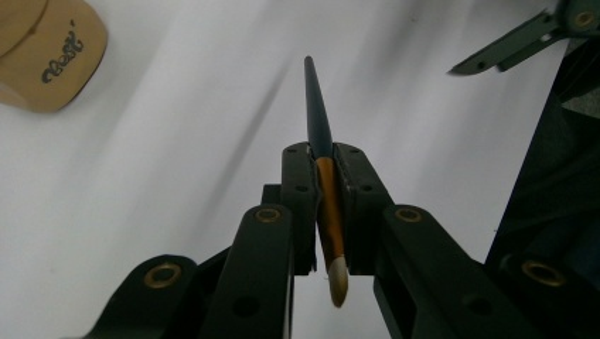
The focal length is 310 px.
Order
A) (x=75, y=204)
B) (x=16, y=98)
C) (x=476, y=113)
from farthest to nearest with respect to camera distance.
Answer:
(x=476, y=113)
(x=75, y=204)
(x=16, y=98)

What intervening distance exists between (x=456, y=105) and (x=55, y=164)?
28.9 cm

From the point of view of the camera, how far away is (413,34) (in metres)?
0.23

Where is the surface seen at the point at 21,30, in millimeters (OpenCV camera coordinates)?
(-138, -69, 152)

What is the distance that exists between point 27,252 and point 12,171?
55mm

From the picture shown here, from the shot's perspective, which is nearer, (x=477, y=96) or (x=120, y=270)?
(x=120, y=270)

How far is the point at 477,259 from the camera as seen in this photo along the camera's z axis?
0.740 feet

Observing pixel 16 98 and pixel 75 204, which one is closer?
pixel 16 98

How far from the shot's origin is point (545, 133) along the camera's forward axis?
29.2cm

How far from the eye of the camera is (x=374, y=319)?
8.46 inches

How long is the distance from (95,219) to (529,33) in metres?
0.26

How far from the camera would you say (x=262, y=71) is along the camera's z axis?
0.22 metres

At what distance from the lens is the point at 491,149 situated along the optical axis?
23.3 cm

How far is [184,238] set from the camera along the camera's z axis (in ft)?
0.69

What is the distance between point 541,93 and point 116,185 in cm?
32.5

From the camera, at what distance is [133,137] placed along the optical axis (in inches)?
8.32

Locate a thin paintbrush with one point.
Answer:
(320,144)

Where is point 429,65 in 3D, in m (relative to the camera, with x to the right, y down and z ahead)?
(0.099, -0.080, 0.234)
